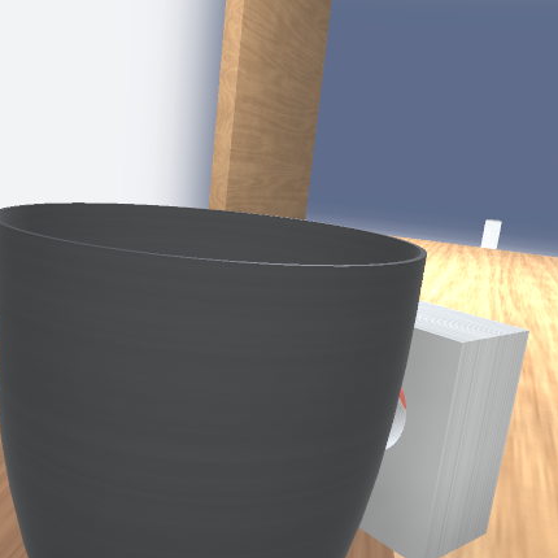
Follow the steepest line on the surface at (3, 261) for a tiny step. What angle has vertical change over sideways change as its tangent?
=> 90°
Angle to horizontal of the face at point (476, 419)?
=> 90°
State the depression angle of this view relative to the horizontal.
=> 10°
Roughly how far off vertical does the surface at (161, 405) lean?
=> 3°
